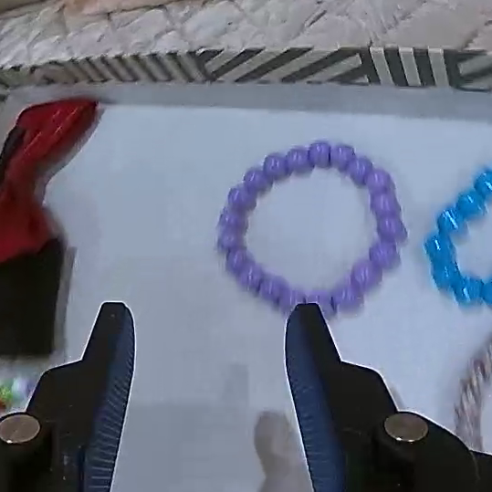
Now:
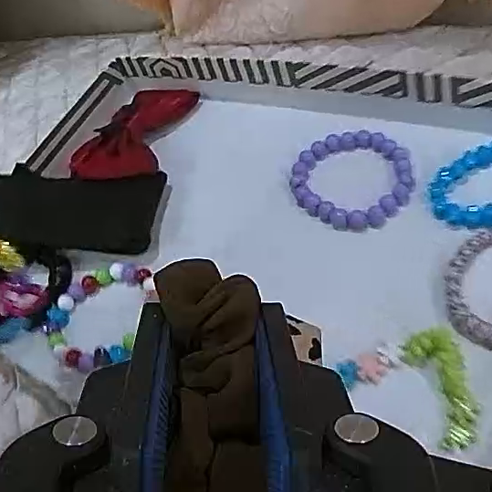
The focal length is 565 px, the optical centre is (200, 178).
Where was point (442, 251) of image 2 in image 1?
[451, 357]
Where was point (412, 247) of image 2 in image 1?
[405, 351]
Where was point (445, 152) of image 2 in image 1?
[449, 173]
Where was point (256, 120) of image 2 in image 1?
[171, 133]
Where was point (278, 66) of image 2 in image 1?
[181, 58]
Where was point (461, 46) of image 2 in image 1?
out of view
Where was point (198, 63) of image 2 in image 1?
[80, 65]
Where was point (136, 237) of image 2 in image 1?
[33, 343]
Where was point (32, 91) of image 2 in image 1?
out of view
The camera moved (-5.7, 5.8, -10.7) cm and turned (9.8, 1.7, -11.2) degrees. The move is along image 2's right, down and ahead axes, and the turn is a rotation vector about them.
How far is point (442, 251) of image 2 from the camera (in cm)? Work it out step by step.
Same point in image 1: (451, 357)
Lens distortion: too large to triangulate
Estimated depth ≈ 25.3 cm
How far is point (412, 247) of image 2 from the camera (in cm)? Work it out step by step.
Same point in image 1: (405, 351)
Lens distortion: too large to triangulate
Estimated depth ≈ 26.0 cm
